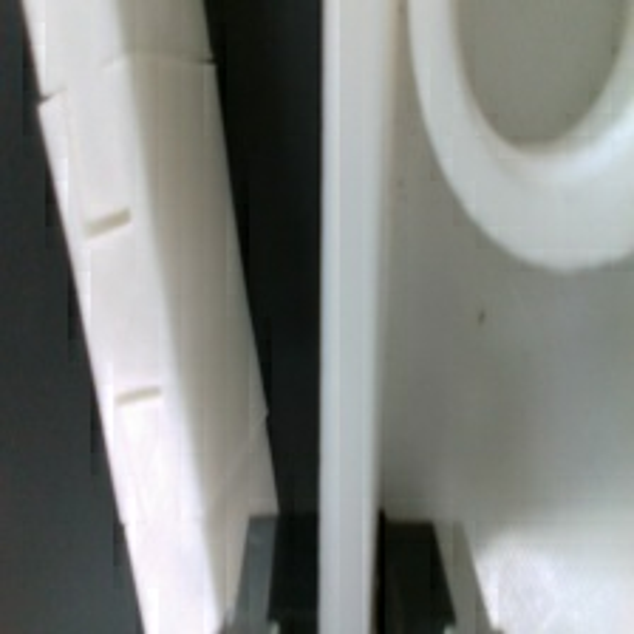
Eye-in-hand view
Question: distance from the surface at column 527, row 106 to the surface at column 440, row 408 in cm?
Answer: 3.1

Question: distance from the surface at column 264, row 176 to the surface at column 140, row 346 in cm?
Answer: 3.6

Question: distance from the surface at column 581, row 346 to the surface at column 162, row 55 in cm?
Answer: 8.3

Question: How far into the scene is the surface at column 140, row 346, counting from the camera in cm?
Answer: 9.0

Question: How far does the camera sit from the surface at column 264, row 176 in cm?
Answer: 10.6

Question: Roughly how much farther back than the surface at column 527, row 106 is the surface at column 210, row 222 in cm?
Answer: 3.3

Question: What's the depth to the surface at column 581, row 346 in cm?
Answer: 7.2

